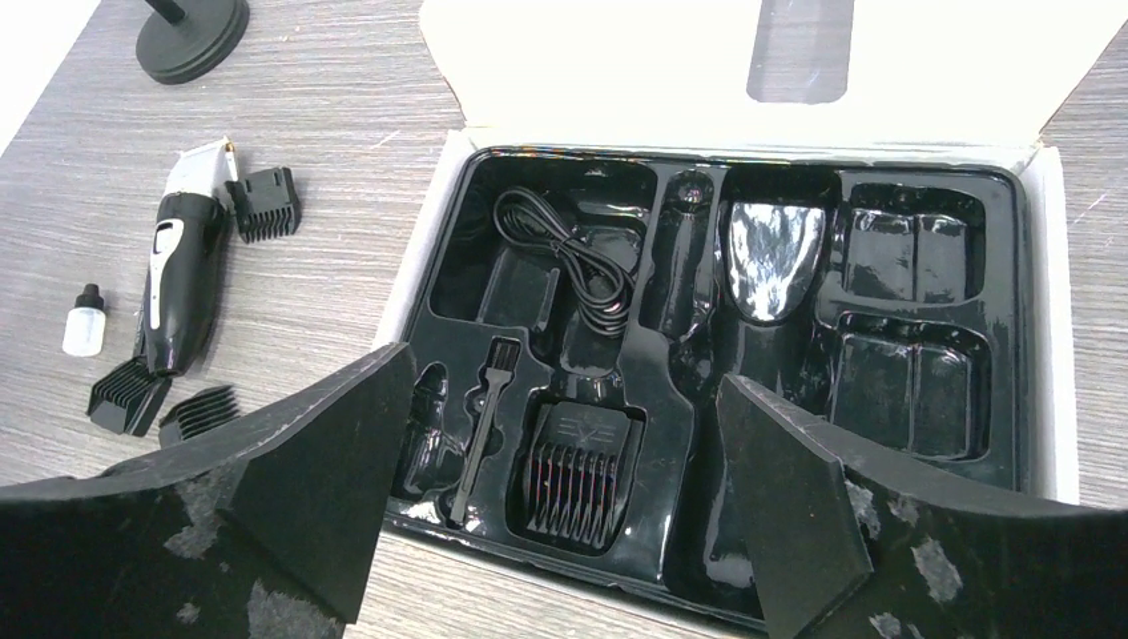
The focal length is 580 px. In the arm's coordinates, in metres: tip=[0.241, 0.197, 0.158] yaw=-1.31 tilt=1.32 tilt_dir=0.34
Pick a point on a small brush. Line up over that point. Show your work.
Small brush: at (503, 349)
Going straight down, the gripper lands at: (628, 456)
Error right in the image ≈ -0.055 m
Error up in the image ≈ 0.051 m
Image right, in the arm's axes = (cos(yaw), sin(yaw)) = (cos(-1.31), sin(-1.31)) = (0.258, -0.966)
Image up, in the arm's axes = (-sin(yaw), cos(yaw)) = (0.966, 0.258)
Move = error right × image right + error up × image up = -0.055 × (0.258, -0.966) + 0.051 × (0.966, 0.258) = (0.035, 0.066) m
Goal = tip + move = (0.241, 0.197) + (0.035, 0.066) = (0.276, 0.263) m
Length of the move = √(0.035² + 0.066²) = 0.075 m
Lined up before the move (within 0.02 m)? 0.075 ≥ 0.02, so no
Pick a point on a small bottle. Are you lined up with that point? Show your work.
Small bottle: at (88, 316)
Going straight down, the gripper lands at: (628, 456)
Error right in the image ≈ -0.392 m
Error up in the image ≈ 0.126 m
Image right, in the arm's axes = (cos(yaw), sin(yaw)) = (cos(-1.31), sin(-1.31)) = (0.258, -0.966)
Image up, in the arm's axes = (-sin(yaw), cos(yaw)) = (0.966, 0.258)
Move = error right × image right + error up × image up = -0.392 × (0.258, -0.966) + 0.126 × (0.966, 0.258) = (0.021, 0.411) m
Goal = tip + move = (0.241, 0.197) + (0.021, 0.411) = (0.262, 0.608) m
Length of the move = √(0.021² + 0.411²) = 0.412 m
Lined up (within 0.02 m)? 0.412 ≥ 0.02, so no
